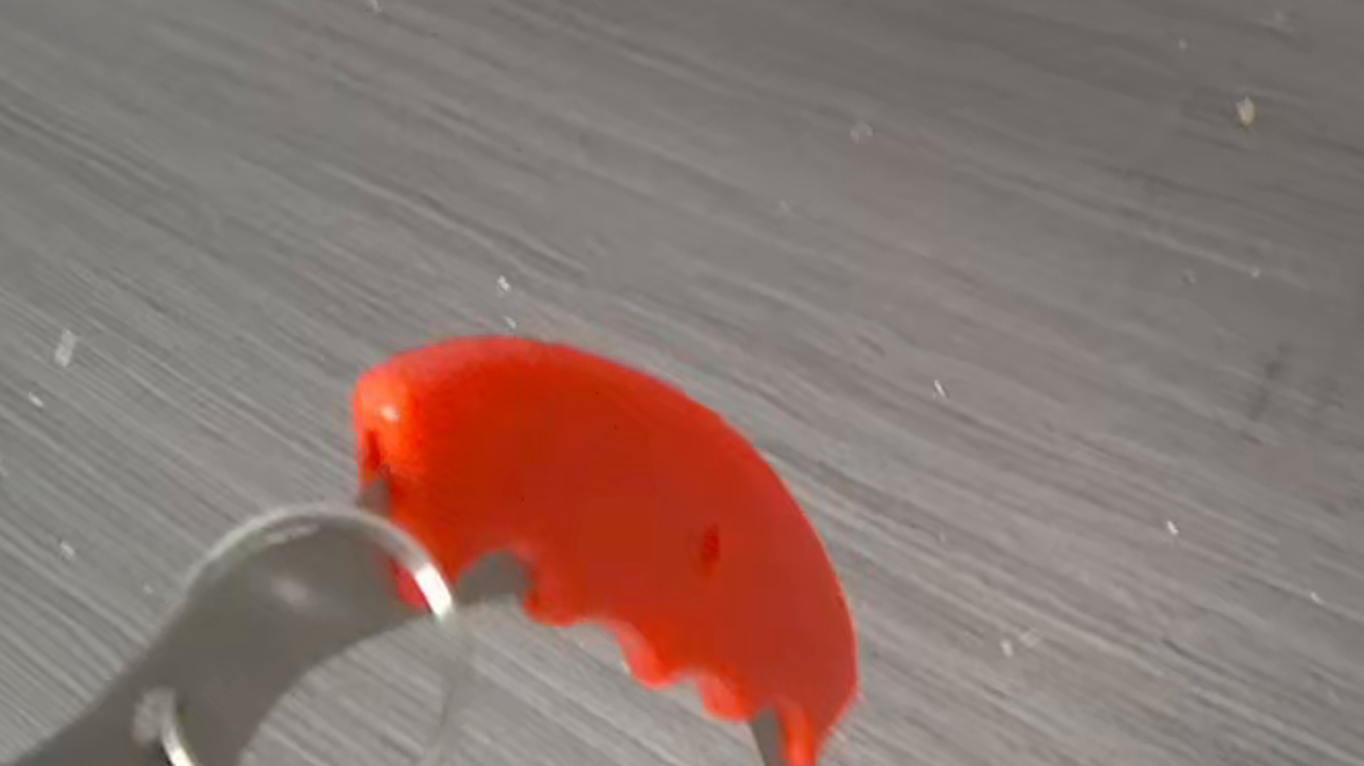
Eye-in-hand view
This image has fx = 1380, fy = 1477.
The span of the orange-red handle at (526, 446) from edge to edge is 0.025 m.
Along the camera's viewing axis, the orange-red handle at (526, 446) is 0.129 m out.
